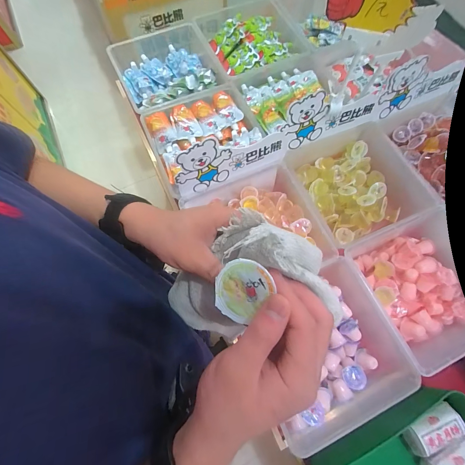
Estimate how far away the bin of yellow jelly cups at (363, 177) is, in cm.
72.9
